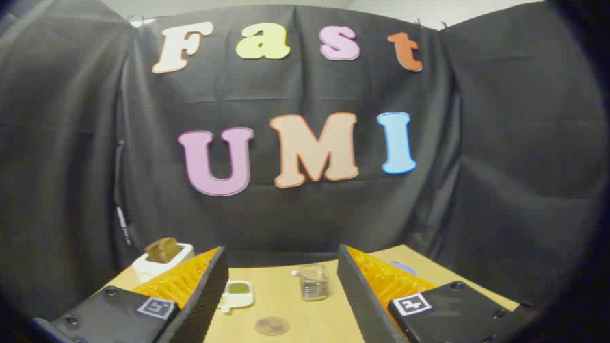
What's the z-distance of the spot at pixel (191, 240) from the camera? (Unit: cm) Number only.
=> 81
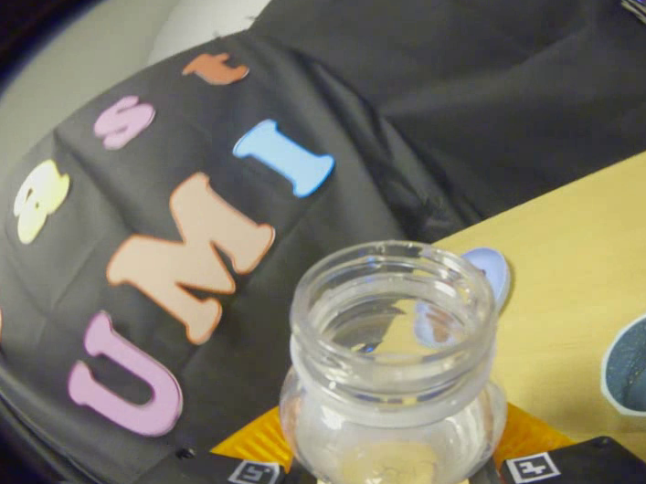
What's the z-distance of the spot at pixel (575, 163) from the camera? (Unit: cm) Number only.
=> 55
